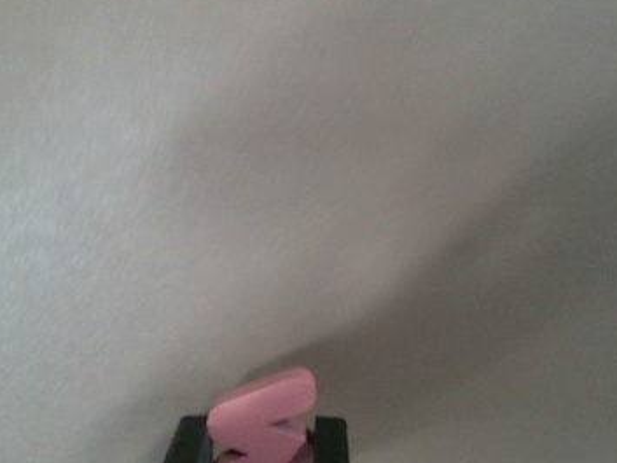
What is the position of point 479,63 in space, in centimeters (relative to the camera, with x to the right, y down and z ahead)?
(4.3, -4.2, 16.9)

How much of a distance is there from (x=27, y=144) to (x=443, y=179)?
0.347ft

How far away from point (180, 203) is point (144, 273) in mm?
21

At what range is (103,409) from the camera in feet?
0.587

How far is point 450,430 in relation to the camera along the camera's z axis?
18.0cm

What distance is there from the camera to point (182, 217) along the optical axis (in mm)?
173

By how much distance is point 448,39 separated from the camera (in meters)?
0.168

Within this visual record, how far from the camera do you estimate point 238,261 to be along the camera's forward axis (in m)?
0.174

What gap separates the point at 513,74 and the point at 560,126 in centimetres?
1.8

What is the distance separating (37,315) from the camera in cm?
17.6

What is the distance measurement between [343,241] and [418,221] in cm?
2.0

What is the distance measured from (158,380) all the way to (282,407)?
0.038 metres

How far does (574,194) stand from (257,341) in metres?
0.090

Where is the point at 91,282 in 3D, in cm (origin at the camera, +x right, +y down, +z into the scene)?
(-5.6, 1.3, 17.5)

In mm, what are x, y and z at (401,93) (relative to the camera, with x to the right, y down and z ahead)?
(23, -35, 169)

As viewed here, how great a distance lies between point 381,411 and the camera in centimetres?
18.0

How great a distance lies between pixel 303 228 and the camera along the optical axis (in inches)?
6.82

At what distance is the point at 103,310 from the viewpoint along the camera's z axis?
17.6 centimetres
